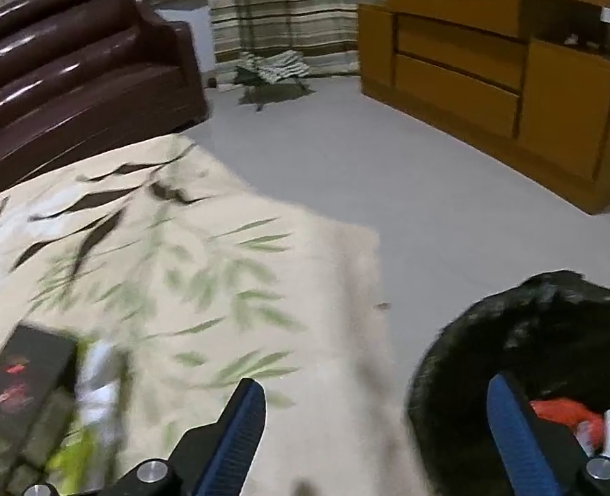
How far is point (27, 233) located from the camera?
0.337m

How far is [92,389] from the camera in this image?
163 millimetres

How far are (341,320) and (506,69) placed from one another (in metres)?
1.345

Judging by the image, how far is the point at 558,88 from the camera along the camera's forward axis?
41.53 inches

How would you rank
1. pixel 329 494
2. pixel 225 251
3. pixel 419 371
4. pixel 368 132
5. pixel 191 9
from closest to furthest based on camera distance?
pixel 329 494 → pixel 225 251 → pixel 419 371 → pixel 368 132 → pixel 191 9

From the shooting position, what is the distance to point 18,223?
35.9cm

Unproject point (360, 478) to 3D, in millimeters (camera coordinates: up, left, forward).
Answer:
(-82, -18, 136)

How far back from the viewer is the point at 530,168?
1.307 m

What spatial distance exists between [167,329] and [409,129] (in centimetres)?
168.0

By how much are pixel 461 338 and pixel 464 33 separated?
136.6 centimetres

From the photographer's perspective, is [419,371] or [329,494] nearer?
[329,494]

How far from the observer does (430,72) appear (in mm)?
1558

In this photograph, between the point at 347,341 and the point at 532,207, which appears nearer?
the point at 347,341

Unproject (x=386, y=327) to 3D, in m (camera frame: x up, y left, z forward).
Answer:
(-0.044, -0.044, 0.228)

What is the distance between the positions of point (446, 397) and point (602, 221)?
1.172 meters

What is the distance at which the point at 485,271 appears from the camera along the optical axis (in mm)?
1025

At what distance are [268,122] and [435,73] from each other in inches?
31.95

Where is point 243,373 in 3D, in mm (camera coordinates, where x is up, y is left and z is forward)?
(-52, 27, 174)

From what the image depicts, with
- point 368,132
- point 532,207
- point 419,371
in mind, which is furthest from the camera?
point 368,132

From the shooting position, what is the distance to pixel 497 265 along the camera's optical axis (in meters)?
1.033

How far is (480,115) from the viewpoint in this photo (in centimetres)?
141.6

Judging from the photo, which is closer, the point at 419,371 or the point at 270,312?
the point at 270,312

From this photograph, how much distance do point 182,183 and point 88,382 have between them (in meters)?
0.231
